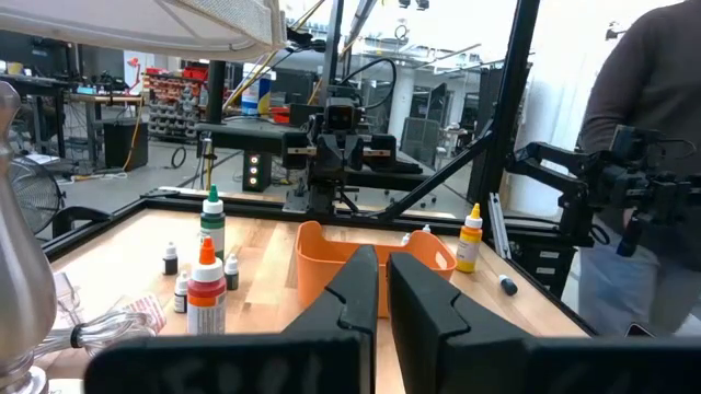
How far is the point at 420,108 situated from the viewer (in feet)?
13.360

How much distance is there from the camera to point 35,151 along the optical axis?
2.369 m

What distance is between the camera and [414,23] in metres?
3.800

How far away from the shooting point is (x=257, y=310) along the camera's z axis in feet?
1.225

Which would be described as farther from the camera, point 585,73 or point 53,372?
point 585,73

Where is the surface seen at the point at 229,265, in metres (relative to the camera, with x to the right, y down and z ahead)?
(-0.146, 0.077, 0.415)

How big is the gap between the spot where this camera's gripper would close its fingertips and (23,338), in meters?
0.209

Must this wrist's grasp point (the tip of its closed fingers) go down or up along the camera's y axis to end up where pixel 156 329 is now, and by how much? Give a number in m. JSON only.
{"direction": "down", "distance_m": 0.098}

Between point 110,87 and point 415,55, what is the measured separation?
2.992 m

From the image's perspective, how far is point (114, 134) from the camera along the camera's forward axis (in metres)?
2.991

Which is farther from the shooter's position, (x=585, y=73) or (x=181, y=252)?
(x=585, y=73)

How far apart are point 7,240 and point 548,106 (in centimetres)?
333.9

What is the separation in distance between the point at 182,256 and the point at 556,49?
325.2 centimetres

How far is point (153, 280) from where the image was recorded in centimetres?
41.2

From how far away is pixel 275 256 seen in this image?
0.490 metres

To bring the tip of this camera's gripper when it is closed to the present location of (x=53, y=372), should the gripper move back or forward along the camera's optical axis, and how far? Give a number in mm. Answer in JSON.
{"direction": "forward", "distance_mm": 161}

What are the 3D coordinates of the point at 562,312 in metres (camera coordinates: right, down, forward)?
(0.273, 0.147, 0.460)

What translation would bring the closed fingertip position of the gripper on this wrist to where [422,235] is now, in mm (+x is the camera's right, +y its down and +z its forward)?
(89, 33, 404)

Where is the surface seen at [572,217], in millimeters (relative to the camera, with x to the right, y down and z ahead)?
(461, 36, 742)

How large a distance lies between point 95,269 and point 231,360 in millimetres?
483

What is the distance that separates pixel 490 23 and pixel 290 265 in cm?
402.2

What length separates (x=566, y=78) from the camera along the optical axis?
9.088 feet

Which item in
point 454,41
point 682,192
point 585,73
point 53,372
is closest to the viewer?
point 53,372

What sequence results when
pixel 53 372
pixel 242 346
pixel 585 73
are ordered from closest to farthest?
pixel 242 346 < pixel 53 372 < pixel 585 73

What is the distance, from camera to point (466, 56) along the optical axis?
12.579 feet

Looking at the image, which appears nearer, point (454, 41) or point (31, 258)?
point (31, 258)

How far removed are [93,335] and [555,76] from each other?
3.329 m
